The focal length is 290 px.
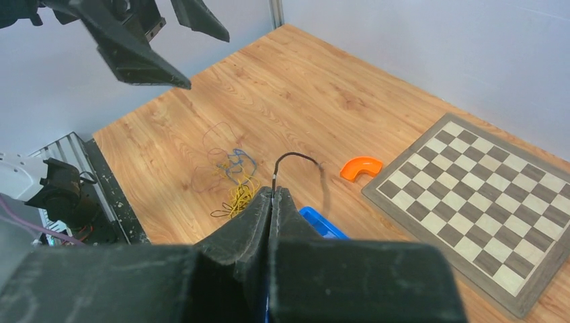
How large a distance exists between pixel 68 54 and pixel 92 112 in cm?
16.5

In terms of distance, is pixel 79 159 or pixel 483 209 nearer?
pixel 483 209

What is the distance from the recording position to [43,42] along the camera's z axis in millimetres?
641

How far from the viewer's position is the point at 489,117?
0.622 metres

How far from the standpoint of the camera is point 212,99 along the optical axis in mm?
803

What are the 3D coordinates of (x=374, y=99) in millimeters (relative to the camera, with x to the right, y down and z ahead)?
(232, -151, 720)

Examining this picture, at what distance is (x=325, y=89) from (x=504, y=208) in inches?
18.39

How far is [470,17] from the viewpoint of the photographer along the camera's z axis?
53.9cm

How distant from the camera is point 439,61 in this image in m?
0.639

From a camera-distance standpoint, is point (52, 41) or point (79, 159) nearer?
point (52, 41)

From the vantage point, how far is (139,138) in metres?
0.747

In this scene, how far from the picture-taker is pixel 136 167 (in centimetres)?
68.8

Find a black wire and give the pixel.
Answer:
(298,154)

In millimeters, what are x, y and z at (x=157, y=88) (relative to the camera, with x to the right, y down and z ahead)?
(-374, -214, 863)

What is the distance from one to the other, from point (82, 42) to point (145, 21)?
48.4 centimetres

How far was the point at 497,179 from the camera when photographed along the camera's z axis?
1.715ft

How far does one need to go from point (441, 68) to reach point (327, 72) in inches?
11.28

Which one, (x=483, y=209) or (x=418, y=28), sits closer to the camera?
(x=483, y=209)
